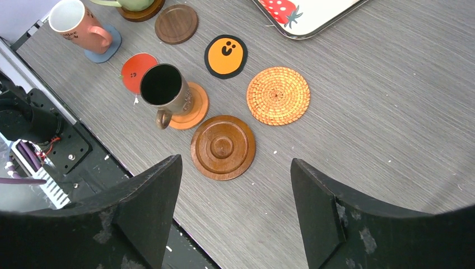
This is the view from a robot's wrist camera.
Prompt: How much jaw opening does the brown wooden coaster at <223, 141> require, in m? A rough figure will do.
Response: 0.11 m

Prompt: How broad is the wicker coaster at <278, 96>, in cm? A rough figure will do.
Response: 11 cm

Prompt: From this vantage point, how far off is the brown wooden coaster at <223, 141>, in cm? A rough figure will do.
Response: 41 cm

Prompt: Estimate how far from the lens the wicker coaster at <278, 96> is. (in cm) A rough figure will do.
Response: 41 cm

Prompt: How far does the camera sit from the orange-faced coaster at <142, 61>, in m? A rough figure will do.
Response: 0.47 m

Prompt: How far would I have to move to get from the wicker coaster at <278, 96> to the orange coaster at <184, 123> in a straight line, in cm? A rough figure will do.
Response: 17 cm

